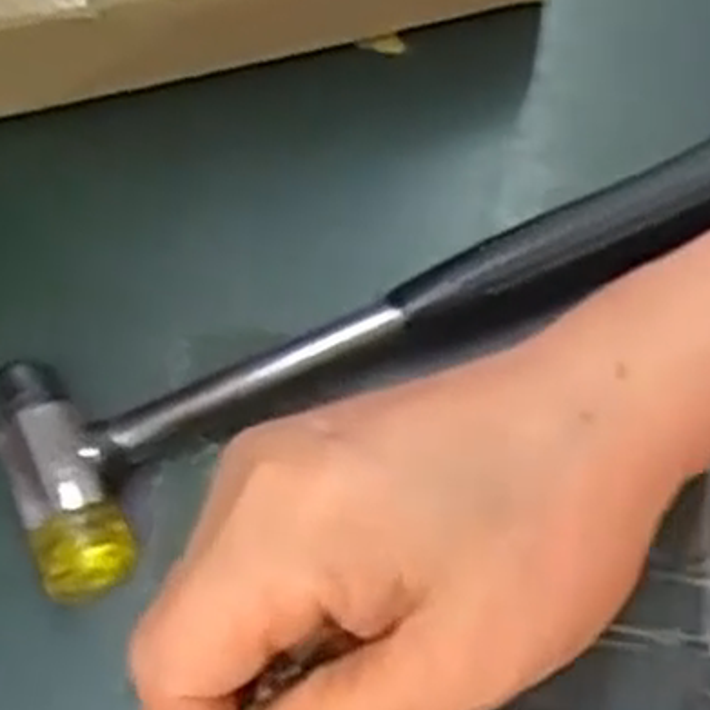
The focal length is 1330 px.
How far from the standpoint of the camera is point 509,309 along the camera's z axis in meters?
0.375

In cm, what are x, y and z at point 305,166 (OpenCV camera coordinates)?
(-1.5, -5.8, 40.7)

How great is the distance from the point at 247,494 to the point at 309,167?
169mm

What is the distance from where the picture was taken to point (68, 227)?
0.387 meters

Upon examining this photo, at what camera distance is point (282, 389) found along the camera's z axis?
366 mm

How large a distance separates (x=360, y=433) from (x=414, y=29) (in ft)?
0.634

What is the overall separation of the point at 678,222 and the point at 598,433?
0.126m

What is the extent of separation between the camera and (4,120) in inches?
15.65

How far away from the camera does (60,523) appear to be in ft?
1.114

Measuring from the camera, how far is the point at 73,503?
1.114ft

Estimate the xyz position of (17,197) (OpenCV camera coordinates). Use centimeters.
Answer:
(-10.0, -4.7, 39.1)

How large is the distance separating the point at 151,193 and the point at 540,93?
0.127 m

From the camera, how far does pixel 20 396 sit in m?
0.351

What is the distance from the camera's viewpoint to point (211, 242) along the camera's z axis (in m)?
0.391

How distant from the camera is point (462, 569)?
26.0 centimetres

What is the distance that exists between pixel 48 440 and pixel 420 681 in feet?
0.422

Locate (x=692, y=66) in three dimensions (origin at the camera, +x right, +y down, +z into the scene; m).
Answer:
(0.109, -0.093, 0.425)
